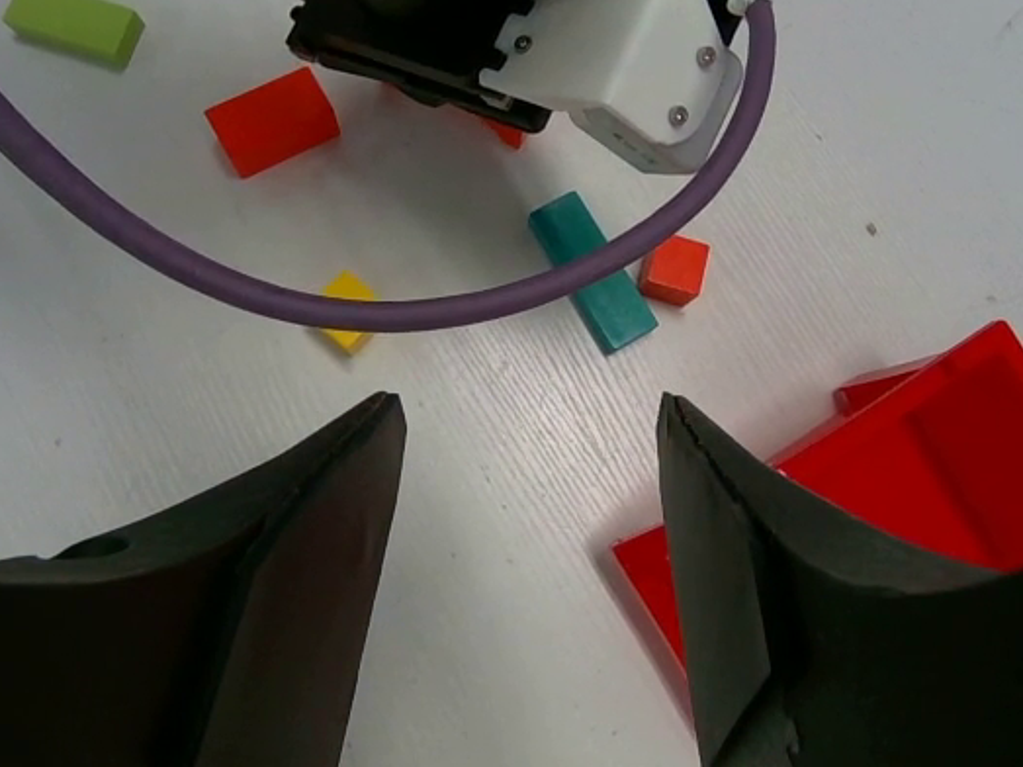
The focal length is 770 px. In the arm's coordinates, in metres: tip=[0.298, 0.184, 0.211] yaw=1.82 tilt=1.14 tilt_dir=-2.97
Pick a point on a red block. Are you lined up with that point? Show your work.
Red block: at (280, 120)
Going straight down, the gripper lands at: (475, 471)
Offset right in the picture ≈ -0.090 m
Offset up in the picture ≈ 0.148 m
Picture right, in the arm's axes = (cos(yaw), sin(yaw)) = (cos(1.82), sin(1.82)) = (-0.247, 0.969)
Picture up, in the arm's axes = (-sin(yaw), cos(yaw)) = (-0.969, -0.247)
Move = offset right · picture right + offset up · picture up = -0.090 · (-0.247, 0.969) + 0.148 · (-0.969, -0.247) = (-0.121, -0.124) m
New position = tip + move = (0.298, 0.184) + (-0.121, -0.124) = (0.177, 0.060) m
Length of the move = √((-0.121)² + (-0.124)²) = 0.173 m
Lined up (within 0.02 m)? 0.173 ≥ 0.02, so no
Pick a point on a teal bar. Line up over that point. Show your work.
Teal bar: at (611, 306)
Going straight down, the gripper lands at: (475, 471)
Offset right in the picture ≈ 0.059 m
Offset up in the picture ≈ 0.075 m
Picture right, in the arm's axes = (cos(yaw), sin(yaw)) = (cos(1.82), sin(1.82)) = (-0.247, 0.969)
Picture up, in the arm's axes = (-sin(yaw), cos(yaw)) = (-0.969, -0.247)
Move = offset right · picture right + offset up · picture up = 0.059 · (-0.247, 0.969) + 0.075 · (-0.969, -0.247) = (-0.087, 0.039) m
New position = tip + move = (0.298, 0.184) + (-0.087, 0.039) = (0.211, 0.223) m
Length of the move = √((-0.087)² + 0.039²) = 0.095 m
Already lined up (within 0.02 m)? 0.095 ≥ 0.02, so no
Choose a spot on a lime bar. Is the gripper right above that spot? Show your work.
Lime bar: at (49, 14)
Going straight down, the gripper lands at: (475, 471)
Offset right in the picture ≈ -0.197 m
Offset up in the picture ≈ 0.198 m
Picture right, in the arm's axes = (cos(yaw), sin(yaw)) = (cos(1.82), sin(1.82)) = (-0.247, 0.969)
Picture up, in the arm's axes = (-sin(yaw), cos(yaw)) = (-0.969, -0.247)
Move = offset right · picture right + offset up · picture up = -0.197 · (-0.247, 0.969) + 0.198 · (-0.969, -0.247) = (-0.143, -0.240) m
New position = tip + move = (0.298, 0.184) + (-0.143, -0.240) = (0.155, -0.056) m
Length of the move = √((-0.143)² + (-0.240)²) = 0.279 m
Lined up (within 0.02 m)? 0.279 ≥ 0.02, so no
